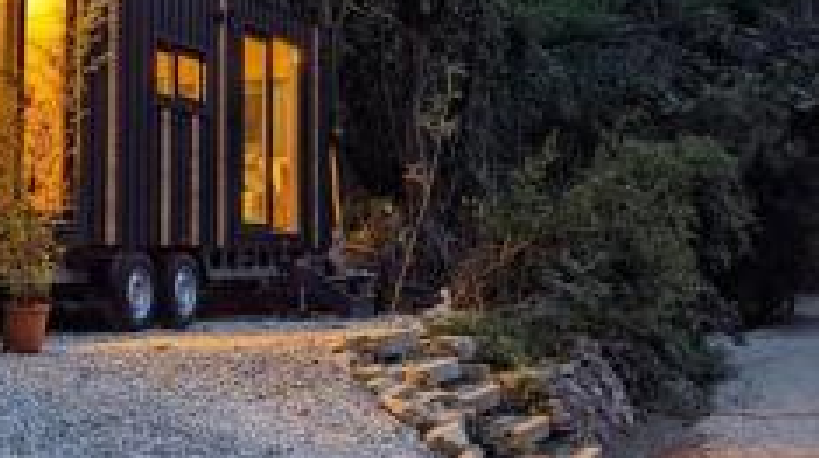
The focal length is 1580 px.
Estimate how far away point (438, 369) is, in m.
7.285
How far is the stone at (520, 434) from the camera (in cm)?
677.9
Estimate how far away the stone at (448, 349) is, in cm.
774.2
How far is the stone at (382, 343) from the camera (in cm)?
777.3
